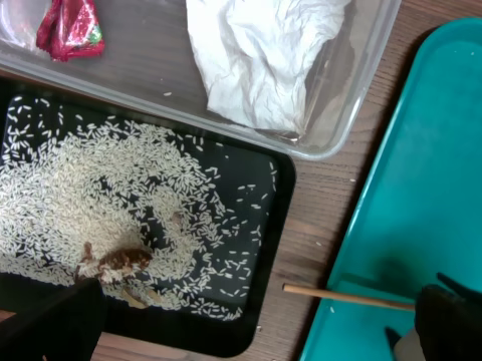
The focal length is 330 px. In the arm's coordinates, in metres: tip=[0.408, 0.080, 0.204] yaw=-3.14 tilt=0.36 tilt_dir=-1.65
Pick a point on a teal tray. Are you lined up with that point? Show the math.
Teal tray: at (469, 210)
Spot straight below the gripper: (254, 196)
Error right in the picture ≈ 0.205 m
Error up in the picture ≈ -0.011 m
Picture right, in the arm's axes = (cos(yaw), sin(yaw)) = (cos(-3.14), sin(-3.14)) = (-1.000, -0.002)
Picture up, in the arm's axes = (-sin(yaw), cos(yaw)) = (0.002, -1.000)
Move = error right × picture right + error up × picture up = 0.205 × (-1.000, -0.002) + (-0.011) × (0.002, -1.000) = (-0.205, 0.011) m
New position = tip + move = (0.408, 0.080) + (-0.205, 0.011) = (0.203, 0.091) m
Length of the move = √((-0.205)² + 0.011²) = 0.205 m
Lined up (within 0.02 m)? 0.205 ≥ 0.02, so no
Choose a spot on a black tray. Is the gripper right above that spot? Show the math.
Black tray: at (10, 292)
Spot straight below the gripper: (254, 196)
Error right in the picture ≈ -0.229 m
Error up in the picture ≈ -0.093 m
Picture right, in the arm's axes = (cos(yaw), sin(yaw)) = (cos(-3.14), sin(-3.14)) = (-1.000, -0.002)
Picture up, in the arm's axes = (-sin(yaw), cos(yaw)) = (0.002, -1.000)
Move = error right × picture right + error up × picture up = -0.229 × (-1.000, -0.002) + (-0.093) × (0.002, -1.000) = (0.229, 0.093) m
New position = tip + move = (0.408, 0.080) + (0.229, 0.093) = (0.637, 0.173) m
Length of the move = √(0.229² + 0.093²) = 0.247 m
Lined up (within 0.02 m)? 0.247 ≥ 0.02, so no
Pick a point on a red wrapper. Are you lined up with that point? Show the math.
Red wrapper: at (70, 35)
Spot straight below the gripper: (254, 196)
Error right in the picture ≈ -0.150 m
Error up in the picture ≈ 0.134 m
Picture right, in the arm's axes = (cos(yaw), sin(yaw)) = (cos(-3.14), sin(-3.14)) = (-1.000, -0.002)
Picture up, in the arm's axes = (-sin(yaw), cos(yaw)) = (0.002, -1.000)
Move = error right × picture right + error up × picture up = -0.150 × (-1.000, -0.002) + 0.134 × (0.002, -1.000) = (0.150, -0.134) m
New position = tip + move = (0.408, 0.080) + (0.150, -0.134) = (0.558, -0.054) m
Length of the move = √(0.150² + (-0.134)²) = 0.201 m
Lined up (within 0.02 m)? 0.201 ≥ 0.02, so no
